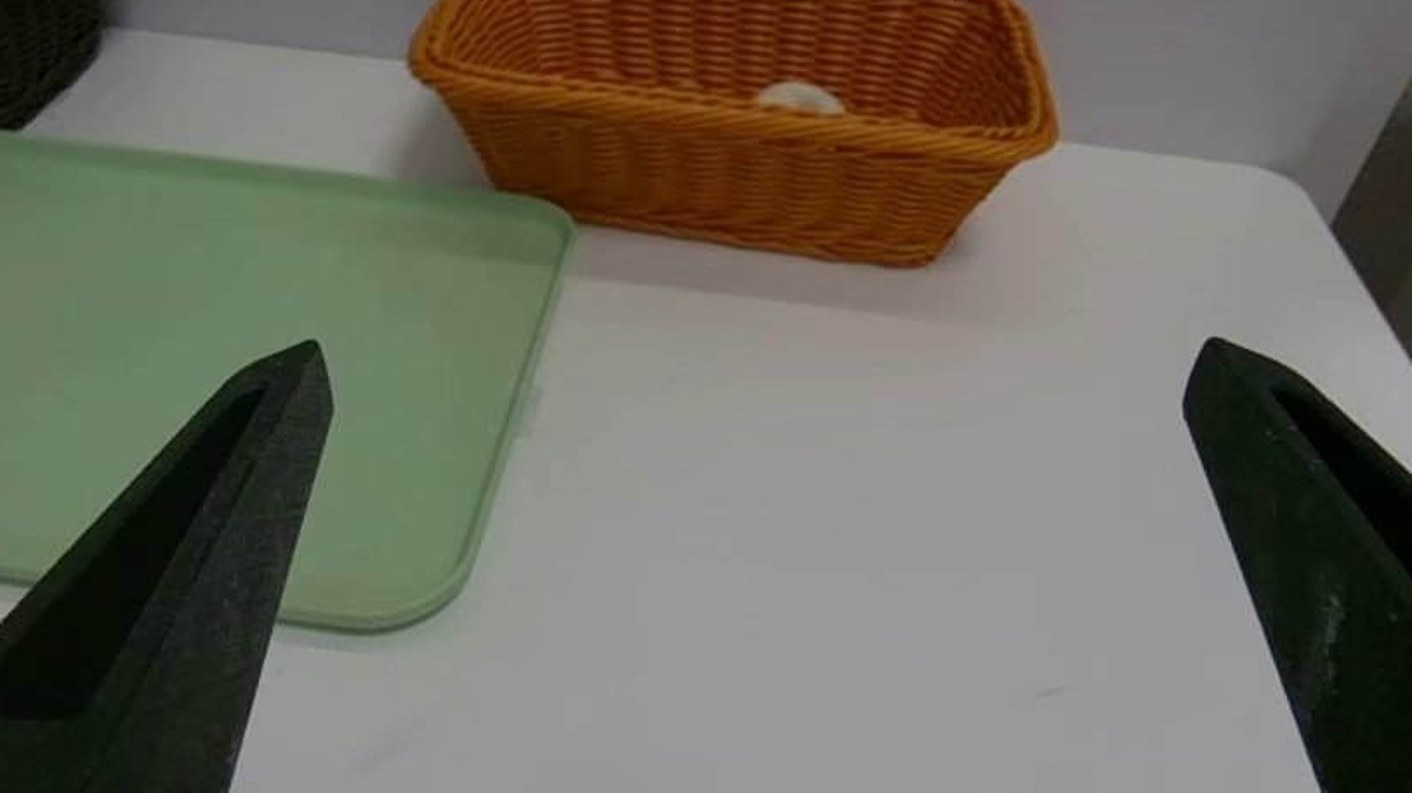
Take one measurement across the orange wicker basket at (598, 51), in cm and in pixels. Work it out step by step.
Physical size ≈ 28.0 cm
Edge pixels: (411, 61), (1054, 139)
Size in the image = √((1054 - 411)² + (139 - 61)²) = 648 px
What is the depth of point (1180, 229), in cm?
60.1
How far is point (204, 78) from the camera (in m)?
0.65
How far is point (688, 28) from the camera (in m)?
0.63
